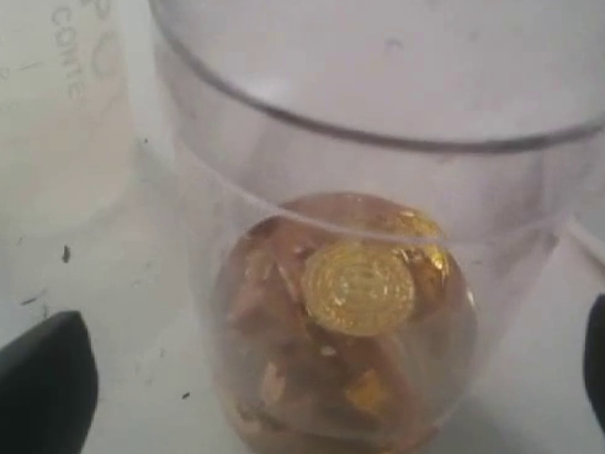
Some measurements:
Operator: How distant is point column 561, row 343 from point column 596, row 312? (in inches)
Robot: 5.4 inches
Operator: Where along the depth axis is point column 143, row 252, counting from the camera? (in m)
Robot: 0.254 metres
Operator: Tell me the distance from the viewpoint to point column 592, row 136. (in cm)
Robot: 34.0 centimetres
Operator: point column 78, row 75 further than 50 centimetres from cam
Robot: no
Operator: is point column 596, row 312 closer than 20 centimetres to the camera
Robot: yes
